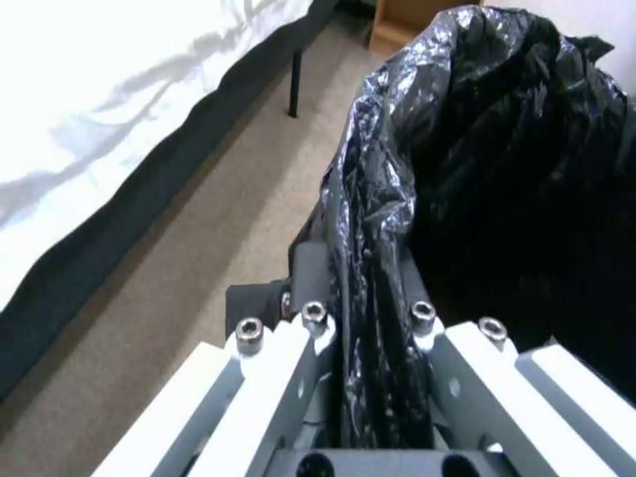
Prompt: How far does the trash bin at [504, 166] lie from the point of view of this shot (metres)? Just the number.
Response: 0.185

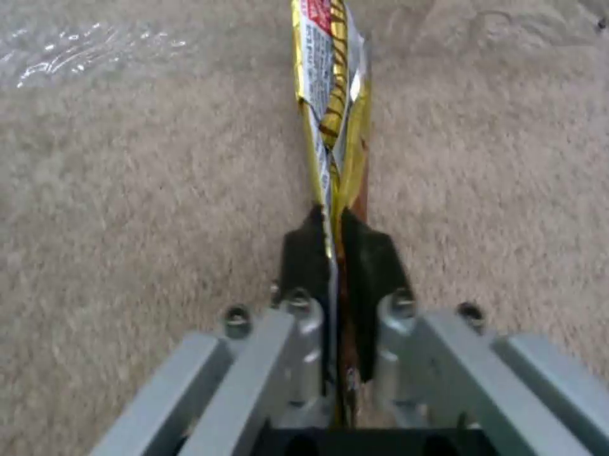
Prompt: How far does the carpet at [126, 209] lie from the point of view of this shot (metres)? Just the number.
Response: 0.153

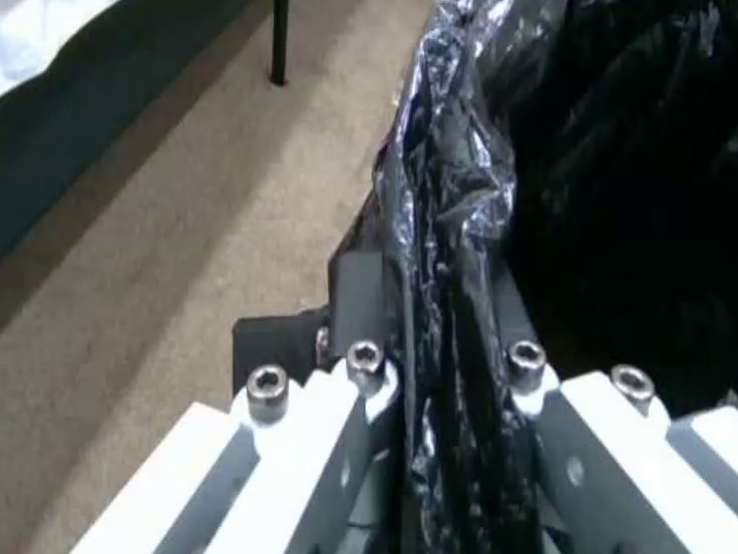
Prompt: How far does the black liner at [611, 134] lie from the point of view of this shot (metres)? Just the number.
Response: 0.183

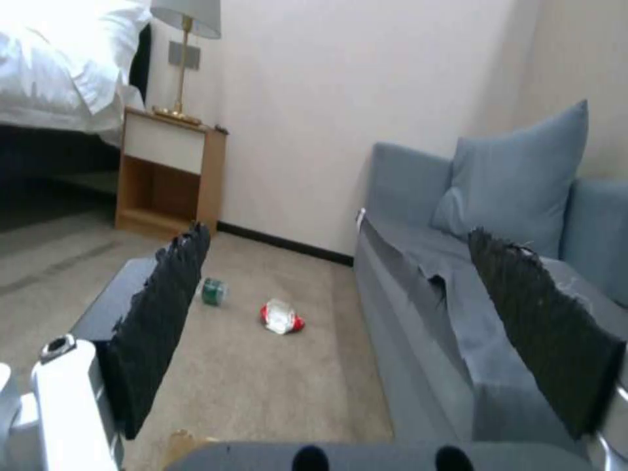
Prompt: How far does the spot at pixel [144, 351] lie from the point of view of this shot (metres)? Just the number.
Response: 0.071

